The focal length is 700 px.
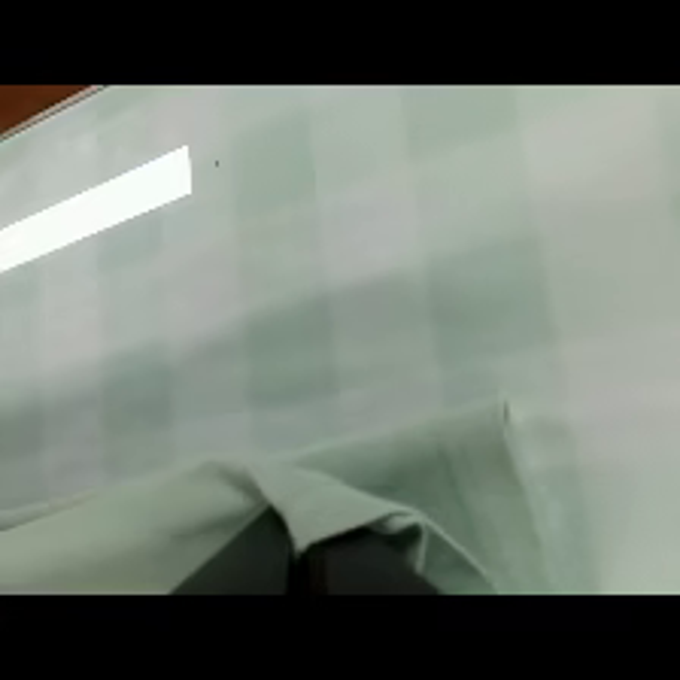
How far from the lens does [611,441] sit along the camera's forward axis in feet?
0.679

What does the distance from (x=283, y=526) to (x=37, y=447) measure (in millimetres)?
194

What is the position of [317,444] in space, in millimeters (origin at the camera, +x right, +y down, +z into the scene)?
(8, 24, 253)

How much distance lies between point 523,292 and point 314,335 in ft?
0.251

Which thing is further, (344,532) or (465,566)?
(465,566)

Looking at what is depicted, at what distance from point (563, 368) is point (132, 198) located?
0.205 meters

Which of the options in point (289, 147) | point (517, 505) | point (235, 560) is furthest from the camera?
point (289, 147)

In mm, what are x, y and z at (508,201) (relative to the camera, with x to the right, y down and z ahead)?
(72, -59, 233)

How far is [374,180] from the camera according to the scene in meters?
0.259

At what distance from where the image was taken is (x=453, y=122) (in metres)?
0.248

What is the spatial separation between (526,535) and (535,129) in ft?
0.437

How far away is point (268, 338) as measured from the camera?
272 millimetres

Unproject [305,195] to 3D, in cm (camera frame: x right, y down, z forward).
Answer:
(0.4, -7.2, 27.4)

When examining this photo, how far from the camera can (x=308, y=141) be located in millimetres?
277

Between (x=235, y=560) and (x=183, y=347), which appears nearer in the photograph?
(x=235, y=560)

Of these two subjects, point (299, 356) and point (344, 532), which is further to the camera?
point (299, 356)

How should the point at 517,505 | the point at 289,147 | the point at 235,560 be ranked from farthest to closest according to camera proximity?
the point at 289,147, the point at 517,505, the point at 235,560

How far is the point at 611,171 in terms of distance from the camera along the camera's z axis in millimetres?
219

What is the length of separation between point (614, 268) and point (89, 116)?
255mm

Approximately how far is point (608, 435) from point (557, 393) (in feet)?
0.064

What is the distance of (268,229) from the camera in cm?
28.0

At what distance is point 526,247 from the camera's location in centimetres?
22.8

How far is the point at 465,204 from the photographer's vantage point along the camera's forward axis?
9.47 inches
